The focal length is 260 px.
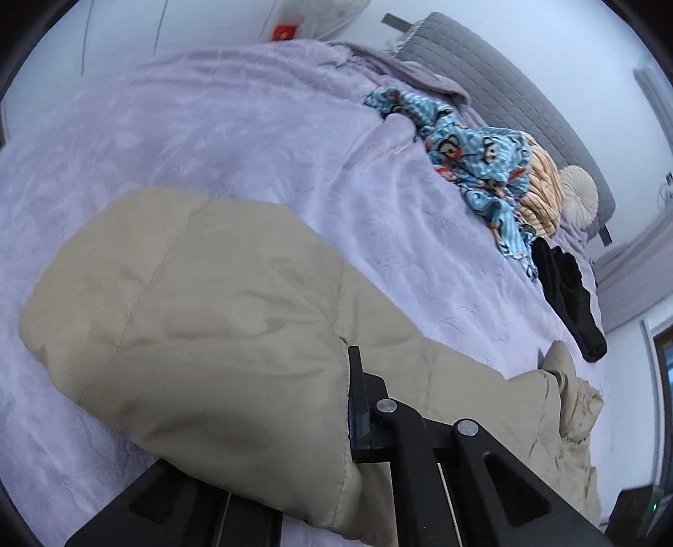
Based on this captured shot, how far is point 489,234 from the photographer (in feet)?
1.211

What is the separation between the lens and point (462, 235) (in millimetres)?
317

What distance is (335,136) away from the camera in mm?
284

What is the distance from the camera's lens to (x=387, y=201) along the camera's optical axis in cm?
28.9

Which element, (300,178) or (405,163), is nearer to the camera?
(300,178)

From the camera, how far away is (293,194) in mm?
206

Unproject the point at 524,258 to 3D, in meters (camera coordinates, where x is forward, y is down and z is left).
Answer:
(0.415, -0.055, -0.366)

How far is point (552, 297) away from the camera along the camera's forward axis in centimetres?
42.4

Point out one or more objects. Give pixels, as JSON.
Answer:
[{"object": "black garment", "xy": [572, 295]}]

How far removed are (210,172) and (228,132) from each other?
0.064 m

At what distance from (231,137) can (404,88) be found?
73.2 centimetres

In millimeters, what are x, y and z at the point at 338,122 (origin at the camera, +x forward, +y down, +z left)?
(301, -221, 0)

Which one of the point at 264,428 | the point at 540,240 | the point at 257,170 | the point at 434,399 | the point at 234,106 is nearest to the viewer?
the point at 264,428

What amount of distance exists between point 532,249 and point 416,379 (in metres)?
0.631

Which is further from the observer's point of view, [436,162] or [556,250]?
[556,250]

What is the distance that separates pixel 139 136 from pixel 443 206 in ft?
1.240

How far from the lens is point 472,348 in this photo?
23.9 centimetres

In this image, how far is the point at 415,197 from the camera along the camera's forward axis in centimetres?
32.7
